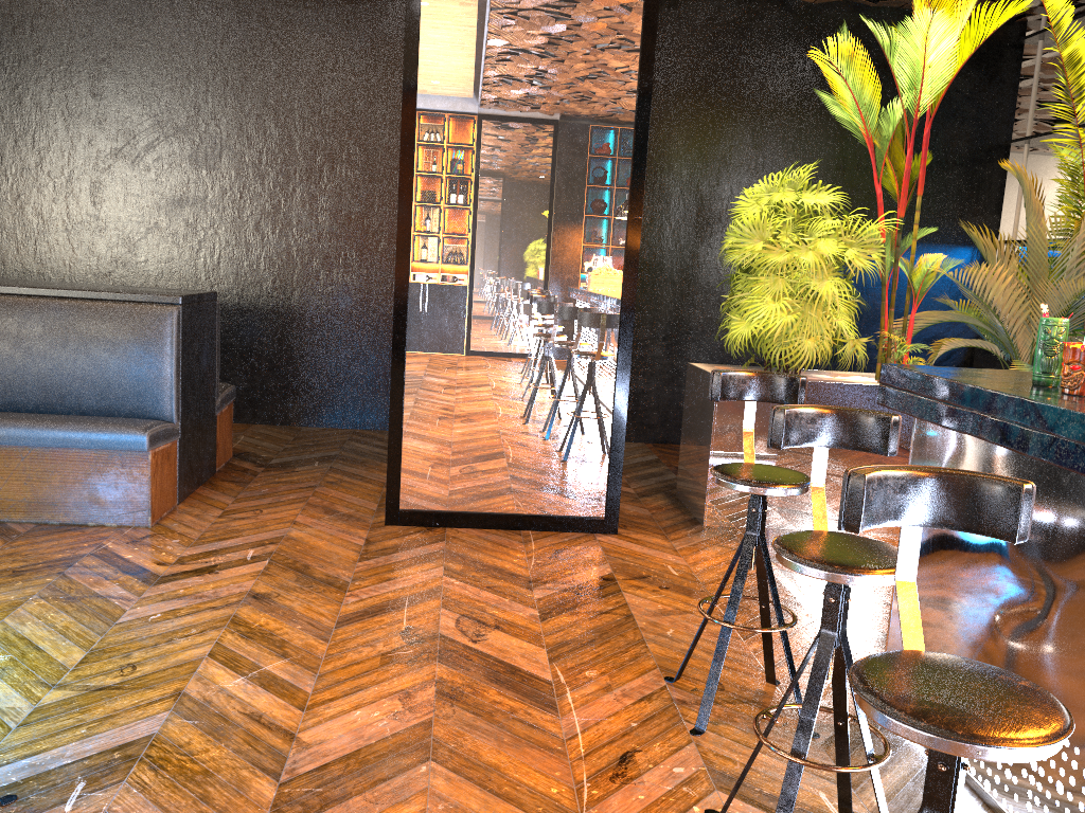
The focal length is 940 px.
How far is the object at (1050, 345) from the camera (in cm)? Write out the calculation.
Edge pixels: (1046, 305), (1035, 385)
Real size ≈ 23.3 cm
Size in pixels = √((1046 - 1035)² + (385 - 305)²) = 81 px
Depth = focal length · real size / size in pixels = 940 · 23.3 / 81 = 270.4 cm
